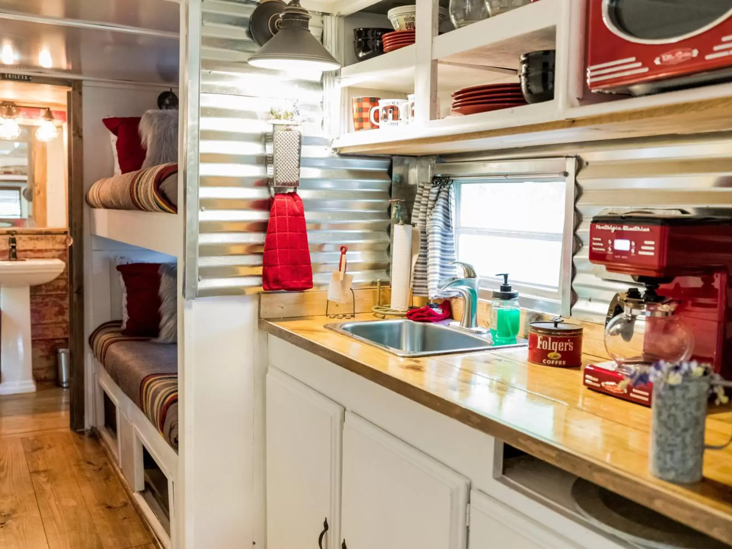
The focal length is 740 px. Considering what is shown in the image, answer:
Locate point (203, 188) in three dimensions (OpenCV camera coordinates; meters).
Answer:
(-0.55, -0.29, 2.51)

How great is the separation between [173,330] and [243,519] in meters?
1.49

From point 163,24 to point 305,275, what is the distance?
4.06 ft

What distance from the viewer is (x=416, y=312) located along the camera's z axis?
2.66 meters

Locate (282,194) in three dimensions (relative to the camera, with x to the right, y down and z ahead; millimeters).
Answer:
(-295, -281, 2594)

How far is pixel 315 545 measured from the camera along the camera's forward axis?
235 centimetres

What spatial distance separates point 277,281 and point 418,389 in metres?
0.98

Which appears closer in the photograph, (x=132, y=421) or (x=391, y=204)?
(x=391, y=204)

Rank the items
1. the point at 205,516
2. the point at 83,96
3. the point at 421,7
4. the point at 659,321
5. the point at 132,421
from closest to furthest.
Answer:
the point at 659,321 < the point at 421,7 < the point at 205,516 < the point at 132,421 < the point at 83,96

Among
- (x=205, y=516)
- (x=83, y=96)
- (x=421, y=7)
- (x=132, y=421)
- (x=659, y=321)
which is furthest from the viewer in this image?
(x=83, y=96)

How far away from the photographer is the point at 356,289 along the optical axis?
286 cm

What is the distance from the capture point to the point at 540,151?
7.51ft

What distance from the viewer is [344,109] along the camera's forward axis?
2.72 m

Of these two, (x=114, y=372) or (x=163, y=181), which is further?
(x=114, y=372)

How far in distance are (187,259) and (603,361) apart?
4.56 ft

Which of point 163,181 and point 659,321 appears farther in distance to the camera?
point 163,181

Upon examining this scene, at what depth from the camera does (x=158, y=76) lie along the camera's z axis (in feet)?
13.5

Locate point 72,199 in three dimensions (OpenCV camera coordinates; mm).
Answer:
(-1713, -437, 4313)

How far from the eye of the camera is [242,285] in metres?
2.63

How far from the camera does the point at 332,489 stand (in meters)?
2.24

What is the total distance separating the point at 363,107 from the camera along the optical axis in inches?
103

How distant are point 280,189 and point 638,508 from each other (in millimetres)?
1638

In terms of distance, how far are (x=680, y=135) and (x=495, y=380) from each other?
0.77 metres
